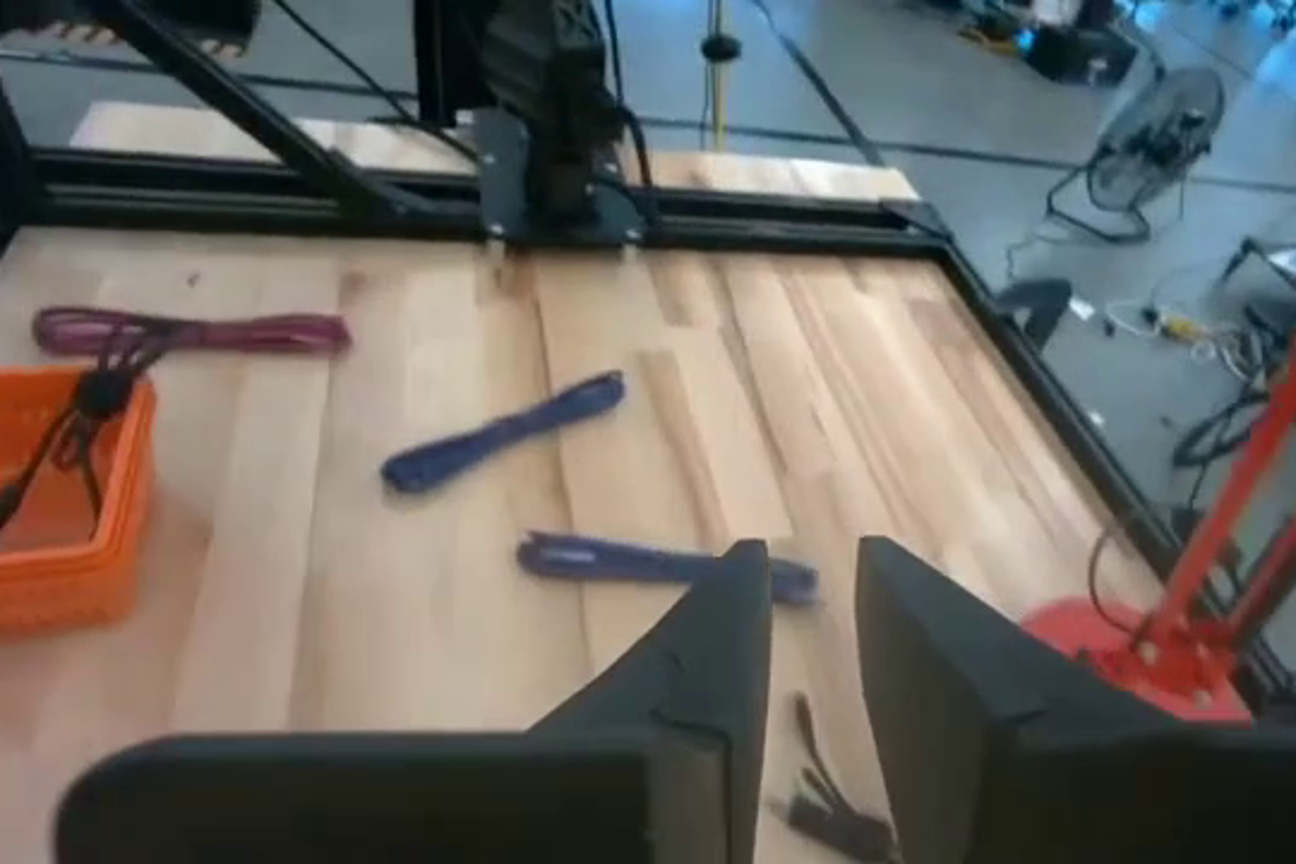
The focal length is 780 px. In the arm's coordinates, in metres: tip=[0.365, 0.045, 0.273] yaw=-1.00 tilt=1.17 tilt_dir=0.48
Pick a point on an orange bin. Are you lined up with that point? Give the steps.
Orange bin: at (61, 560)
Where the gripper would land if it went straight down: below the image
Error right in the image ≈ -0.243 m
Error up in the image ≈ 0.119 m
Image right, in the arm's axes = (cos(yaw), sin(yaw)) = (cos(-1.00), sin(-1.00)) = (0.540, -0.841)
Image up, in the arm's axes = (-sin(yaw), cos(yaw)) = (0.841, 0.540)
Move = error right * image right + error up * image up = -0.243 * (0.540, -0.841) + 0.119 * (0.841, 0.540) = (-0.031, 0.269) m
New position = tip + move = (0.365, 0.045) + (-0.031, 0.269) = (0.334, 0.314) m
Length of the move = sqrt((-0.031)^2 + 0.269^2) = 0.271 m
Lined up (within 0.02 m)? 0.271 >= 0.02, so no
